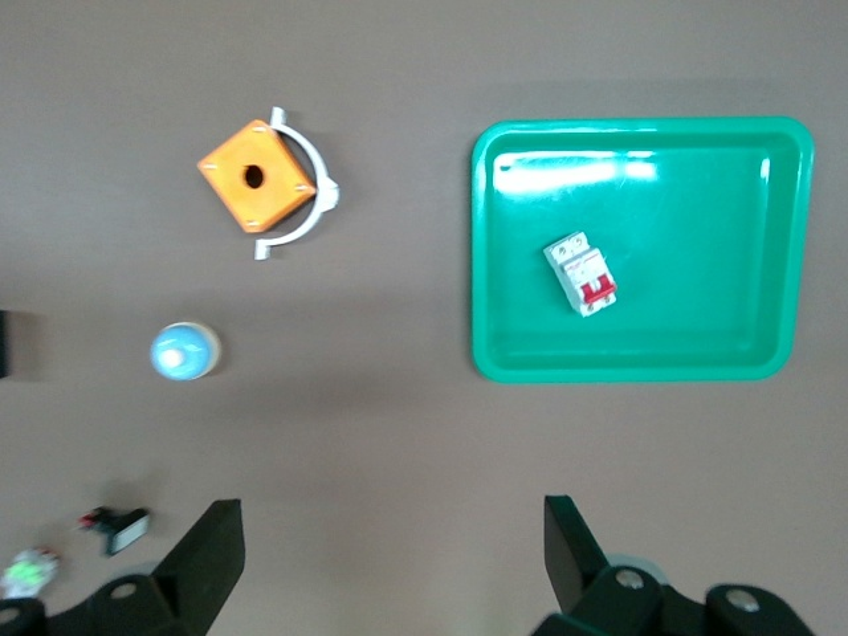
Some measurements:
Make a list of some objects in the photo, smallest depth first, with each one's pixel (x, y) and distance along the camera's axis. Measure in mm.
- white circuit breaker: [582, 270]; 479 mm
- blue round button: [187, 350]; 529 mm
- green plastic tray: [700, 224]; 530 mm

